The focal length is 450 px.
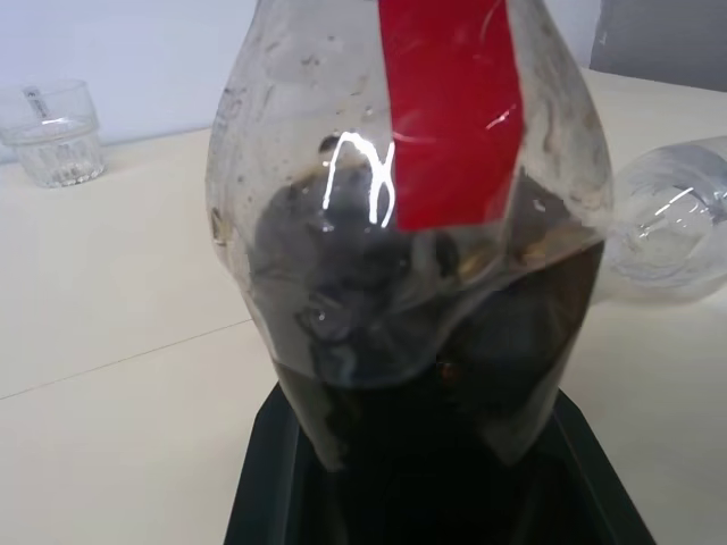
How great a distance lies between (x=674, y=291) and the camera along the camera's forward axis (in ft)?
0.740

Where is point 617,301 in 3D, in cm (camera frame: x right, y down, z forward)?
(12.2, 1.3, 22.0)

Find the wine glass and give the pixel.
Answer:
(669, 232)

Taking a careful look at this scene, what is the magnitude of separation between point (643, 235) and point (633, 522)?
216 mm

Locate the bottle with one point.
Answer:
(410, 260)

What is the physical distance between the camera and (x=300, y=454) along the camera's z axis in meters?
0.061

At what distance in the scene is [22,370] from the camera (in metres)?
0.207

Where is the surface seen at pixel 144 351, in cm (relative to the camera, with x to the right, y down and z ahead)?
(-10.6, 3.7, 21.3)

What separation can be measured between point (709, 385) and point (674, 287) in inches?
2.53

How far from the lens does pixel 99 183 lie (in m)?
0.408

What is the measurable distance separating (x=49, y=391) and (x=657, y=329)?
10.81 inches

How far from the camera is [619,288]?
0.743 feet

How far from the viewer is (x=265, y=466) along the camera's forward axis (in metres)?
0.063

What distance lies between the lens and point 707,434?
0.527 ft

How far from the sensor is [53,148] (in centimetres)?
38.9
